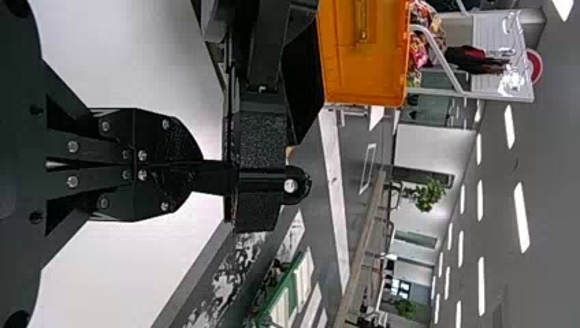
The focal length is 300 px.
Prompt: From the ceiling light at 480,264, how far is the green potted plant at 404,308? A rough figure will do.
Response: Roughly 574 cm.

